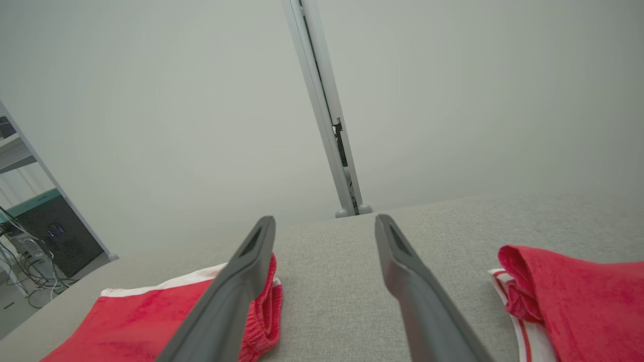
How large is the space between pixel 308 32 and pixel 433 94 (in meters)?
0.34

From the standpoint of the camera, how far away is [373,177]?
70.2 cm

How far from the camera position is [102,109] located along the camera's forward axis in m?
0.70

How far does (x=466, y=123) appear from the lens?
597mm

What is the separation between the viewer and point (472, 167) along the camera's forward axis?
2.092ft

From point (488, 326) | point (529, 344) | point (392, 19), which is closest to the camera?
point (529, 344)

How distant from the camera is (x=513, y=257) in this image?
0.19m

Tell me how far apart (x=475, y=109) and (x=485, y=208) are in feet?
1.11

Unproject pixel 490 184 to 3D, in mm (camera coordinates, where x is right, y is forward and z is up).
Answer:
(447, 648, 43)

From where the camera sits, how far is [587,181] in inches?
23.39

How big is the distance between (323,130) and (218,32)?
348mm

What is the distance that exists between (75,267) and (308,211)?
4.872 feet

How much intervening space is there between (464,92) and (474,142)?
0.12 meters

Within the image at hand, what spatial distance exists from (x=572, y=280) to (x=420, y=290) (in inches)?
7.10

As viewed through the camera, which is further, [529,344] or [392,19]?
[392,19]

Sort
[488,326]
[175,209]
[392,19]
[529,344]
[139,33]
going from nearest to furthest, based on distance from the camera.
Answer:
[529,344], [488,326], [392,19], [139,33], [175,209]

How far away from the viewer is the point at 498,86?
1.804ft

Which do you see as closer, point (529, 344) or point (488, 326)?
point (529, 344)

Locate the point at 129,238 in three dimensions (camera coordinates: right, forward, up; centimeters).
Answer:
(-71.2, 90.0, -14.0)

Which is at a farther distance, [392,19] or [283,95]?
[283,95]

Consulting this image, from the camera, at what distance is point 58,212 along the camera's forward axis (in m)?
1.29

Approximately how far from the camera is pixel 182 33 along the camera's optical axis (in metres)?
0.60

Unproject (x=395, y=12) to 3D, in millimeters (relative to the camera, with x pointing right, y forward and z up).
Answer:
(161, 530, 411)
